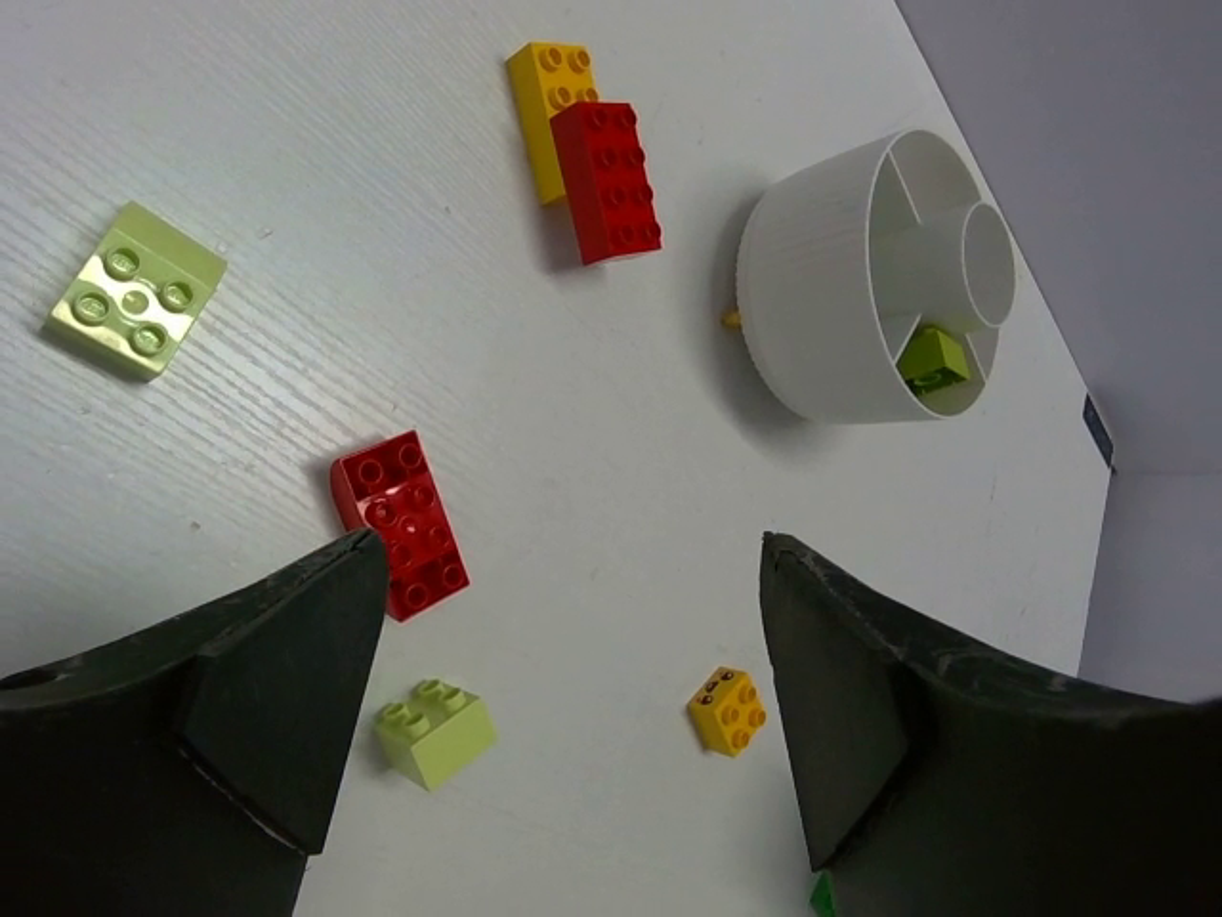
Prompt: Need to know how long the bright green brick at pixel (146, 281) is before moving on. Report lengths in cm. Roughly is fine. Don't use digits.
Response: five centimetres

